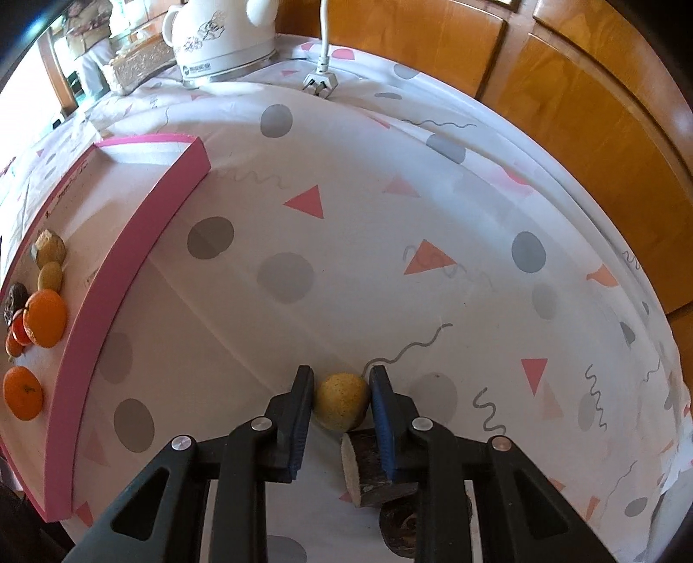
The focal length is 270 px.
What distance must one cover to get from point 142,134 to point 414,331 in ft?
1.117

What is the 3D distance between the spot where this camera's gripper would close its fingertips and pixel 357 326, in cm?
2.6

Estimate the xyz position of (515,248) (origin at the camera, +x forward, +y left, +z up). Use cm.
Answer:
(15.8, -12.5, 3.9)

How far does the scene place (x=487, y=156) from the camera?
0.185m

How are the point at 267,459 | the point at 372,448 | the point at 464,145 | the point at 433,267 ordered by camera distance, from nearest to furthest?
the point at 267,459
the point at 372,448
the point at 433,267
the point at 464,145

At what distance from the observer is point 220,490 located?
48mm

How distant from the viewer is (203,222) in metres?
0.147

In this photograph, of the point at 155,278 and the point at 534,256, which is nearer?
the point at 155,278

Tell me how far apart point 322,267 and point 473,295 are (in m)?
0.092

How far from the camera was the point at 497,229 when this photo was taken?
16.1 centimetres

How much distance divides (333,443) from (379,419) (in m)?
0.040

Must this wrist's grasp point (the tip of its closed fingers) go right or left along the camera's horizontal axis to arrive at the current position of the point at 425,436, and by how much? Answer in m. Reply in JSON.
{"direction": "right", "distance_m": 0.024}

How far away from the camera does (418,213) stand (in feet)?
0.543

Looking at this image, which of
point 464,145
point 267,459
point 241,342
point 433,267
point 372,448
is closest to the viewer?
point 267,459

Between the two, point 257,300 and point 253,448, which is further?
point 257,300

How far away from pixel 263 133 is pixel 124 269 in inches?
5.82

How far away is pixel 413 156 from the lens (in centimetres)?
16.4

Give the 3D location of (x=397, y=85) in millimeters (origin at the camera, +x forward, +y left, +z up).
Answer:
(226, -66, 249)

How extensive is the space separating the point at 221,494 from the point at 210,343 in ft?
0.293

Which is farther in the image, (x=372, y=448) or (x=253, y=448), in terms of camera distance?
(x=372, y=448)

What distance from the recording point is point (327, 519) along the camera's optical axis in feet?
0.325

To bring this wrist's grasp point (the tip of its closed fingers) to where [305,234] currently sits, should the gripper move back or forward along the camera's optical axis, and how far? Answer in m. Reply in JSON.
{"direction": "forward", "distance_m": 0.022}

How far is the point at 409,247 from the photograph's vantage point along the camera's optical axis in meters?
0.156

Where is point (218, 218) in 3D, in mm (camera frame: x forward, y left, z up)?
(149, 77, 53)

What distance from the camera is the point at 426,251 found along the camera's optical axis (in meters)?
0.156

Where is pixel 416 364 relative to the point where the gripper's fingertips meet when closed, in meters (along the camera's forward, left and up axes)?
(0.003, -0.038, 0.004)

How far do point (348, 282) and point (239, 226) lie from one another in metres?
0.074
